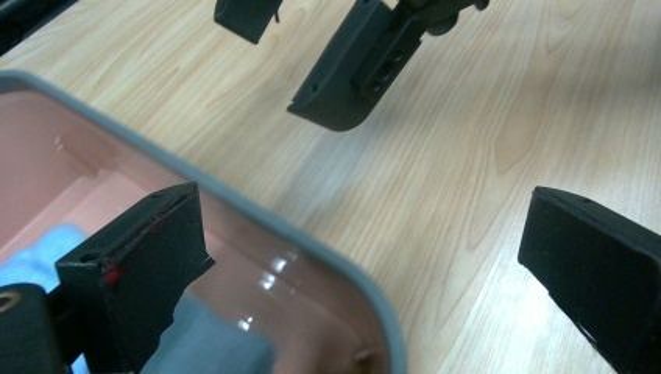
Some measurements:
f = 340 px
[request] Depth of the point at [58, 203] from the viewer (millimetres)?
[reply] 242
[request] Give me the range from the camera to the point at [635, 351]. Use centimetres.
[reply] 6.3
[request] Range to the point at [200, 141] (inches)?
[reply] 10.3
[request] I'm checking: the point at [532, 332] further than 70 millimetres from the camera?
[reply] Yep
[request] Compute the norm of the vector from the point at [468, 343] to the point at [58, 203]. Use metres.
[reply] 0.285
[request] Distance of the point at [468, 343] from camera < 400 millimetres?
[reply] Yep
